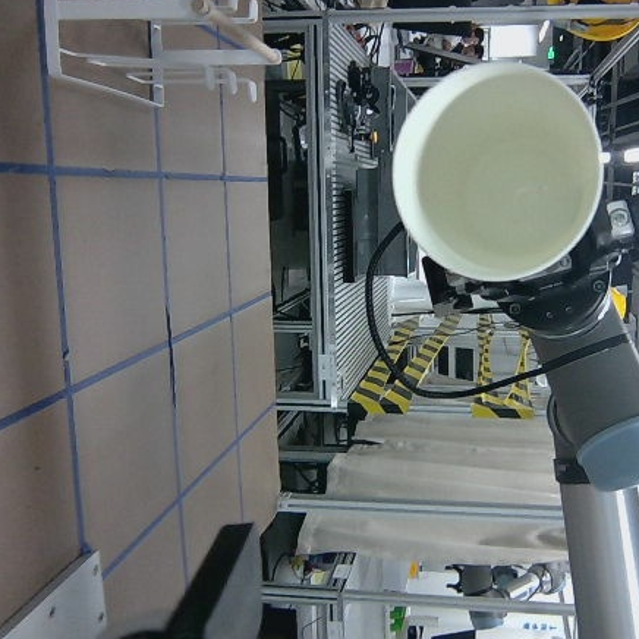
The off-white IKEA cup sideways from the fingers: how far in centimetres? Roughly is fine.
Answer:
Seen from the wrist camera, the off-white IKEA cup is offset from the fingertips by 4 centimeters right.
Please tell me if, in the camera image, the end effector must shift up or down to be aimed at the off-white IKEA cup.
Answer:
Pointing the TCP at the off-white IKEA cup means moving it in the image up.
